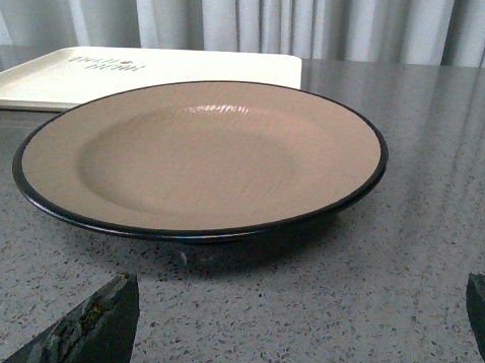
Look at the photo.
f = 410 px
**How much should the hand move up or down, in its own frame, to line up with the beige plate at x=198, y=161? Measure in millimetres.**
down: 57

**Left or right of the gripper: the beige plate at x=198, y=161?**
left

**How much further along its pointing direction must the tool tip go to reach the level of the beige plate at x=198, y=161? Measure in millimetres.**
191

